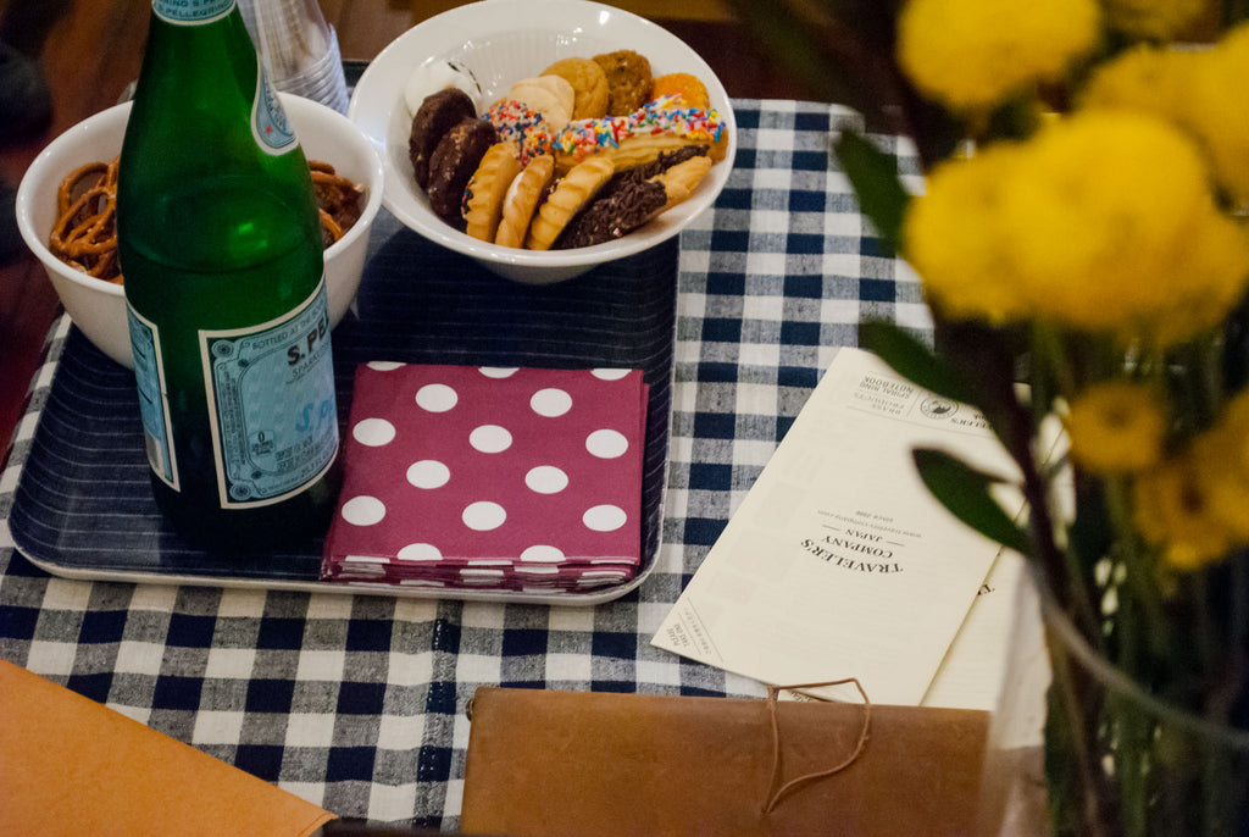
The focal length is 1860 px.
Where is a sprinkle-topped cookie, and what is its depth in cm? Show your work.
Pixel: (638, 126)
Opposite edges: (553, 142), (719, 116)
Apparent size = sqrt((719 - 553)^2 + (142 - 116)^2) = 168 px
Real size: about 8.0 cm
Depth = focal length * real size / apparent size = 1860 * 8.0 / 168 = 88.6 cm
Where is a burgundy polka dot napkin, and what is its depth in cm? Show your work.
Pixel: (490, 477)
Opposite edges: (344, 489), (640, 467)
Apparent size = sqrt((640 - 344)^2 + (489 - 467)^2) = 297 px
Real size: about 12.7 cm
Depth = focal length * real size / apparent size = 1860 * 12.7 / 297 = 79.5 cm
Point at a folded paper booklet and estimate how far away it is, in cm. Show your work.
Pixel: (851, 552)
Opposite edges: (784, 681), (932, 397)
Apparent size = sqrt((932 - 784)^2 + (681 - 397)^2) = 320 px
Real size: about 13.4 cm
Depth = focal length * real size / apparent size = 1860 * 13.4 / 320 = 77.9 cm
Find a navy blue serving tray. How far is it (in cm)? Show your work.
Pixel: (383, 320)
Opposite edges: (9, 515), (673, 300)
Apparent size = sqrt((673 - 9)^2 + (515 - 300)^2) = 698 px
Real size: about 32.0 cm
Depth = focal length * real size / apparent size = 1860 * 32.0 / 698 = 85.3 cm
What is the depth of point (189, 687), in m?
0.741
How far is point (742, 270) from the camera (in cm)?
90.8
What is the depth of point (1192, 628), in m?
0.492
